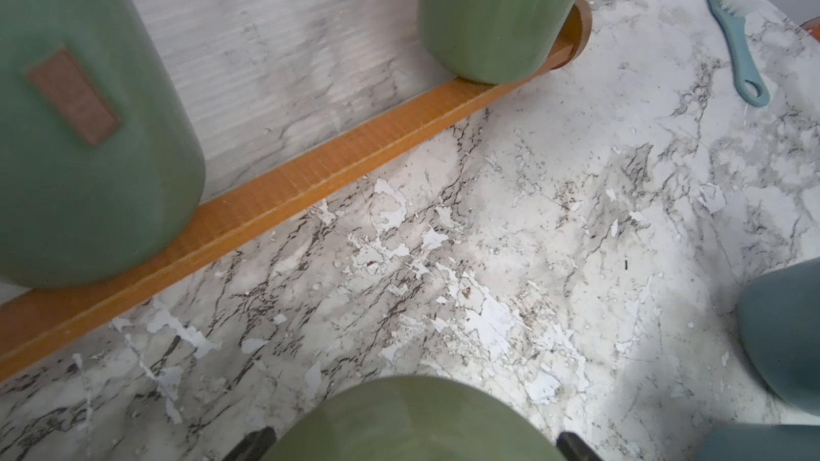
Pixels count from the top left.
<question>Please give the horizontal and the vertical move that line up the jaws with the blue comb at (731,33). I need it in inches. Answer in a sentence.</question>
<answer>Getting the TCP in line with the blue comb at (731,33) takes 11.8 inches right and 4.4 inches up.</answer>
<question>Robot, how far forward along the tool axis is the blue comb at (731,33) from your fingertips in inches? Answer in a sentence.</question>
<answer>The gripper's remaining advance to be level with the blue comb at (731,33) is 12.1 inches.</answer>
